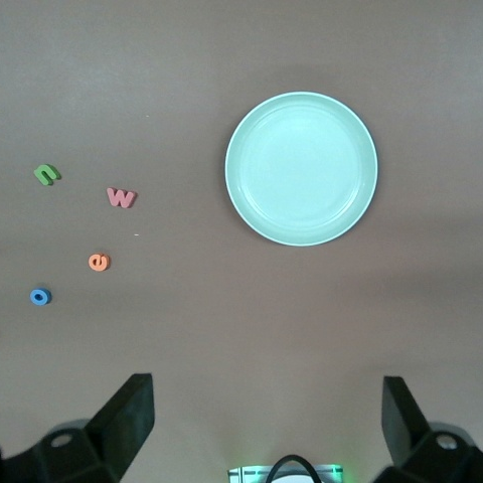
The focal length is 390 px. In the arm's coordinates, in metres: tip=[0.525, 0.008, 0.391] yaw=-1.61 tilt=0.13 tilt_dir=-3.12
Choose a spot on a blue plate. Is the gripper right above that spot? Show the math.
Blue plate: at (300, 158)
Spot straight below the gripper: (284, 218)
Offset right in the picture ≈ 0.024 m
Offset up in the picture ≈ 0.081 m
Picture right, in the arm's axes = (cos(yaw), sin(yaw)) = (cos(-1.61), sin(-1.61)) = (-0.039, -0.999)
Picture up, in the arm's axes = (-sin(yaw), cos(yaw)) = (0.999, -0.039)
Move = offset right * picture right + offset up * picture up = 0.024 * (-0.039, -0.999) + 0.081 * (0.999, -0.039) = (0.080, -0.027) m
New position = tip + move = (0.525, 0.008) + (0.080, -0.027) = (0.605, -0.019) m
Distance to move = sqrt(0.080^2 + (-0.027)^2) = 0.084 m
Lined up (within 0.02 m)? 0.084 >= 0.02, so no
